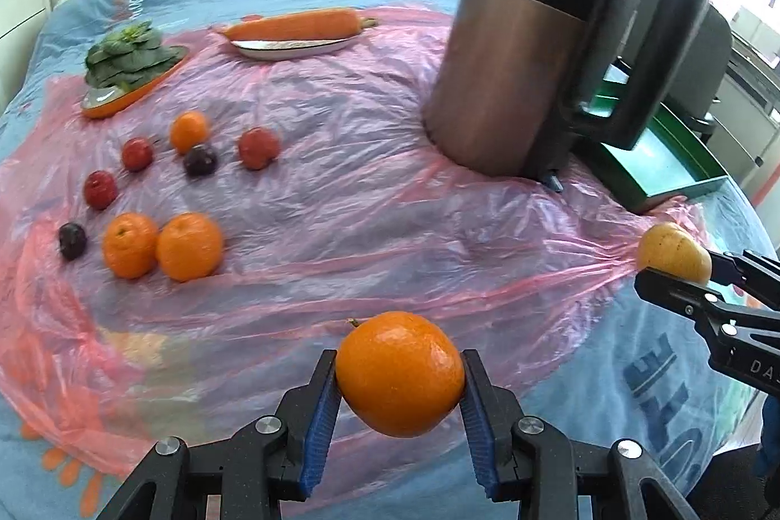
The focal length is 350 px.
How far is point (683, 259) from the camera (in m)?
0.138
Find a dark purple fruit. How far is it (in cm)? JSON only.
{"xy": [199, 161], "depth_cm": 23.2}
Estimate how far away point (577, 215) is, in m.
0.257
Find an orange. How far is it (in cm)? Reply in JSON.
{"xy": [399, 369], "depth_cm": 9.7}
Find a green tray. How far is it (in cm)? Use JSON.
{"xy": [668, 164], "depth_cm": 35.3}
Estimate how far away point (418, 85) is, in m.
0.330
